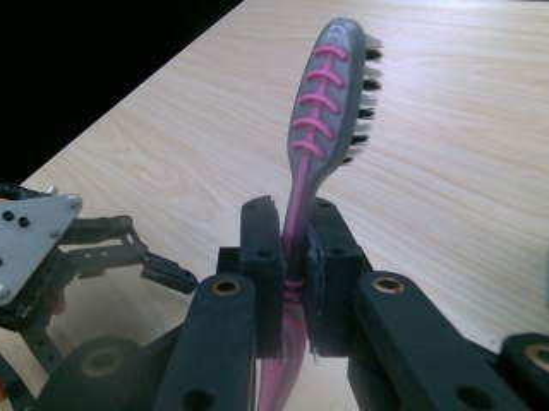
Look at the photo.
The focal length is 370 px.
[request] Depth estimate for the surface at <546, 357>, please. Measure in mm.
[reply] 57 mm
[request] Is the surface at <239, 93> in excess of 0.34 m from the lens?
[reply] yep
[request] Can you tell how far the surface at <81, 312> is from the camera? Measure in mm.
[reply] 311 mm
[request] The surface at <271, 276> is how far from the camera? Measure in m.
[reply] 0.080 m
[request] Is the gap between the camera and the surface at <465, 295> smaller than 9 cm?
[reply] nope
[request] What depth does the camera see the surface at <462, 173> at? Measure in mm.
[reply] 280 mm
